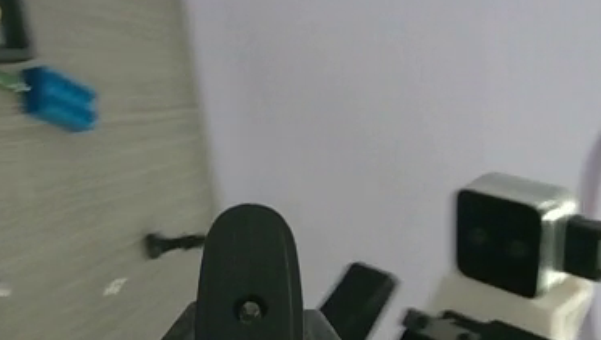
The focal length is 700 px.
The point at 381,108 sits 813 millimeters from the camera.
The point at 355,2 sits 807 millimeters from the camera.
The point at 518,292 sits 284 millimeters from the camera.
